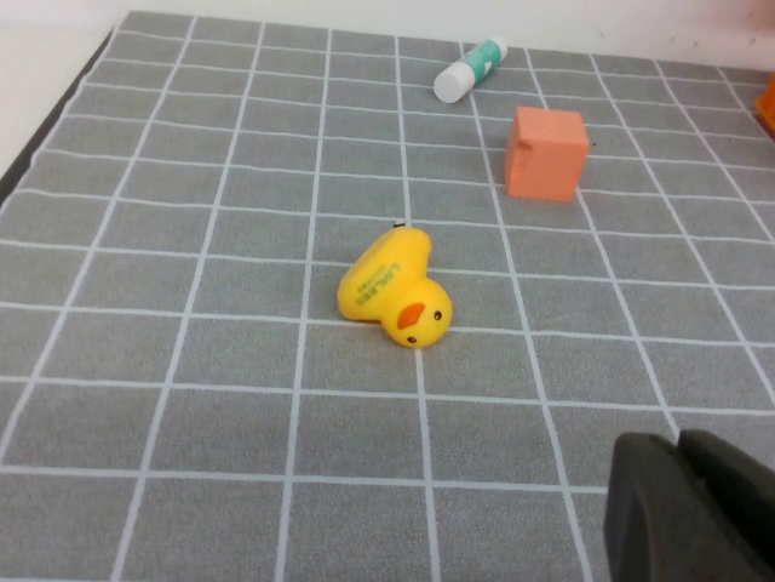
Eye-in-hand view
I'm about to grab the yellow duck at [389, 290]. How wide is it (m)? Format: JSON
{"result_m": 0.045}
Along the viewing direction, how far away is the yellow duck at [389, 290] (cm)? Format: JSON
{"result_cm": 29.9}
